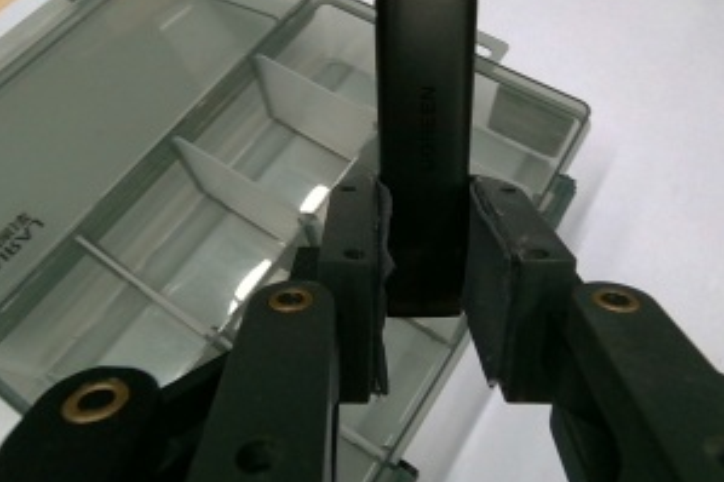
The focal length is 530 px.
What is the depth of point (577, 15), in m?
0.280
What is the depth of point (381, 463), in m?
0.144
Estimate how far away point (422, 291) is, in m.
0.112
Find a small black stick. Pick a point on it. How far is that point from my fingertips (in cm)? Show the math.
Where the fingertips would meet: at (435, 250), depth ≈ 11.2 cm
Small black stick: at (427, 122), depth ≈ 9.9 cm
Ahead = object depth - fingertip depth = 9.9 - 11.2 = -1.3 cm
Right of the fingertips ≈ -0.3 cm
Down from the fingertips ≈ -2.5 cm
Total distance = sqrt(ahead^2 + right^2 + down^2) = sqrt((-1.3)^2 + (-0.3)^2 + (-2.5)^2) = 2.8 cm
